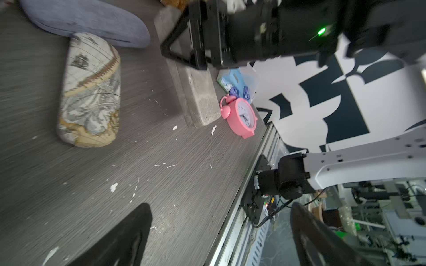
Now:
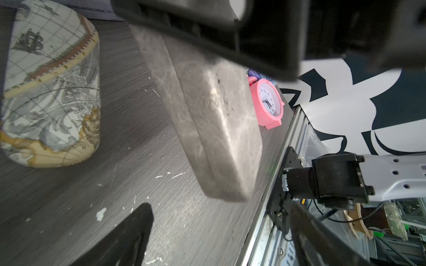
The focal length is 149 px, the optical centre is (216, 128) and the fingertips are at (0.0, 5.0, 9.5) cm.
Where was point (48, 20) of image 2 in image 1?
[91, 47]
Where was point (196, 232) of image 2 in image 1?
[184, 212]
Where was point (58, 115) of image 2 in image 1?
[96, 111]
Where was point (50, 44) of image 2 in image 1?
[92, 63]
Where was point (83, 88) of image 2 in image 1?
[110, 94]
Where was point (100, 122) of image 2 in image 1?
[119, 119]
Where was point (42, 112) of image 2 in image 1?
[86, 107]
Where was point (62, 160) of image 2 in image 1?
[95, 141]
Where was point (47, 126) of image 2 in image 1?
[89, 117]
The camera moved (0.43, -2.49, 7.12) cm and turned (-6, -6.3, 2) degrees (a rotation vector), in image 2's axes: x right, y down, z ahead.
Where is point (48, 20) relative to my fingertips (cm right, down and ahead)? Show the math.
Same point in image 1: (91, 47)
Lens distortion: small
Corrected for the turn = (91, 47) rotated by (6, 6.3, -2) degrees = (107, 38)
Parallax in x = 107 - 48 = 59 px
Pixels from centre = 107 - 216 = -109 px
Depth = (focal length * move right - pixels from centre * move ahead) / parallax = (149 * 0.43 - (-109) * 7.12) / 59 = (64.07 - (-776.08)) / 59 = 840.15 / 59 = 14.2 cm
Right of the camera: about -16.2 cm
Down from the camera: about -9.6 cm
From the fingertips = (right, down, depth) - fingertips = (-16.2, -9.6, 14.2) - (0.0, 5.0, 9.5) = (-16.2, -14.6, 4.7) cm
Between the fingers? no
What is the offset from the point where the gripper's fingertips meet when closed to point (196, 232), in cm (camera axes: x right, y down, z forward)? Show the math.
Same point in image 1: (184, 212)
Lens distortion: small
Corrected for the turn = (184, 212) rotated by (6, 6.3, -2) degrees = (204, 192)
Parallax in y = 192 - 232 = -40 px
Pixels from centre = 192 - 128 = 64 px
Depth = (focal length * move down - pixels from centre * move ahead) / parallax = (149 * (-2.49) - 64 * 7.12) / (-40) = (-371.01 - 455.68) / (-40) = -826.69 / (-40) = 20.7 cm
Right of the camera: about -2.8 cm
Down from the camera: about 13.7 cm
From the fingertips = (right, down, depth) - fingertips = (-2.8, 13.7, 20.7) - (0.0, 5.0, 9.5) = (-2.8, 8.7, 11.2) cm
Between the fingers? no
